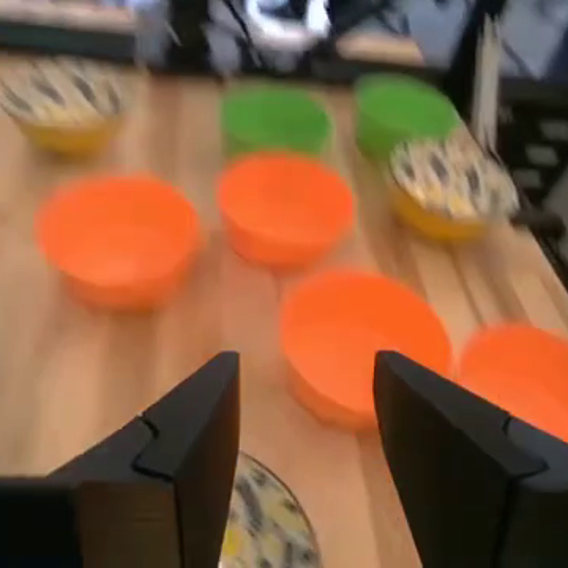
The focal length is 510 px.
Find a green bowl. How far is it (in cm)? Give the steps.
Position in the image: (272, 117)
Endpoints: (221, 121), (328, 121)
Apparent size = 328 - 221 = 107 px
Physical size: about 11.4 cm
Depth = focal length * physical size / apparent size = 510 * 11.4 / 107 = 54.3 cm
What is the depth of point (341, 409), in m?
0.313
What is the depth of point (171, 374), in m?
0.353
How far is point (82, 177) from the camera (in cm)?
48.3
